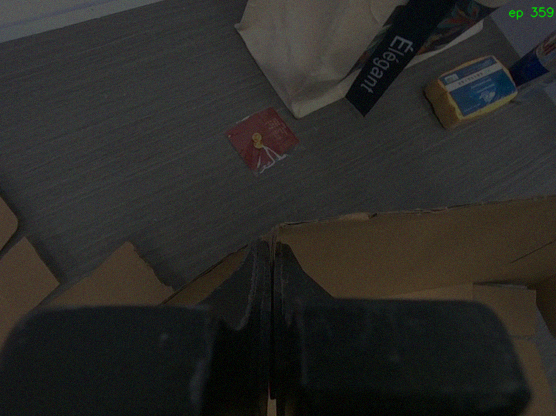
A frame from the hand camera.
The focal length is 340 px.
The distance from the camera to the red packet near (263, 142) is 0.398 meters.
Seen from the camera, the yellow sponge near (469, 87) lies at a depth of 0.436 meters.
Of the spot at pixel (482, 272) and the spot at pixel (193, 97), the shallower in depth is the spot at pixel (482, 272).
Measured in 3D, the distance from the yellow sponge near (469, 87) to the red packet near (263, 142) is 0.279 meters.
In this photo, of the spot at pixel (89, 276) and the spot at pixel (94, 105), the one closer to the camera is the spot at pixel (89, 276).
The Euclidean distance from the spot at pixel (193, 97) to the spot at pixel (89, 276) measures 0.229 meters.
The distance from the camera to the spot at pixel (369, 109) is 0.417 meters.
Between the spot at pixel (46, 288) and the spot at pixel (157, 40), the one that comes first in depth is the spot at pixel (46, 288).
